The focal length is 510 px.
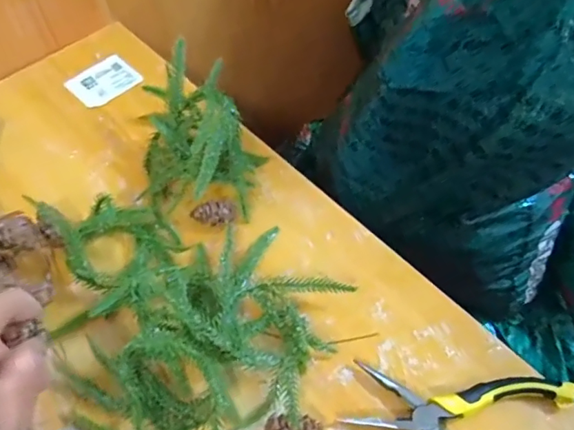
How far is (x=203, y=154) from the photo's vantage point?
0.377 m

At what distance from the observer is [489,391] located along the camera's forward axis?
0.329 metres

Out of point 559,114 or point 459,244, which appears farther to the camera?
point 459,244

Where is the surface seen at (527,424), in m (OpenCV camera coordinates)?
(0.158, 0.138, 0.327)

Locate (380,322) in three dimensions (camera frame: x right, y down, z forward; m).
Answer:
(0.068, 0.079, 0.368)

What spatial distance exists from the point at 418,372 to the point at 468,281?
299 mm

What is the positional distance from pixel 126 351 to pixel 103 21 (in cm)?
37.0

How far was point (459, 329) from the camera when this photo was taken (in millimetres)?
362

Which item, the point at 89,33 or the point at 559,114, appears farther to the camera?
the point at 89,33

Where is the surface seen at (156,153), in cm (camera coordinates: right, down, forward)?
(-10.9, -5.1, 43.4)

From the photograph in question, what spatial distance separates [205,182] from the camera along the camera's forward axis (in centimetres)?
37.7

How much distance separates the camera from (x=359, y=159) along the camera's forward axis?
1.910 ft

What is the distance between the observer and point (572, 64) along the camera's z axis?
1.337 feet

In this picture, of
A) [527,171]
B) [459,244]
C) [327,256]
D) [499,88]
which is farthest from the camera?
[459,244]

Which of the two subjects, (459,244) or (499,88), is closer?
(499,88)

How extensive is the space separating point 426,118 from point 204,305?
294 millimetres

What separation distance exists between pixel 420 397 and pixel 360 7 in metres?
0.576

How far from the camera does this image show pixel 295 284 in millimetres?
362

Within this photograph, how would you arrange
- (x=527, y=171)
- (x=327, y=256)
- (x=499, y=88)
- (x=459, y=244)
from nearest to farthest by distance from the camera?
1. (x=327, y=256)
2. (x=499, y=88)
3. (x=527, y=171)
4. (x=459, y=244)

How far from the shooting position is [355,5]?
742mm

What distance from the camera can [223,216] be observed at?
400mm

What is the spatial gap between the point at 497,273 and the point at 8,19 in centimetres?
58.3

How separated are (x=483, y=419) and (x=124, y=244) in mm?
290
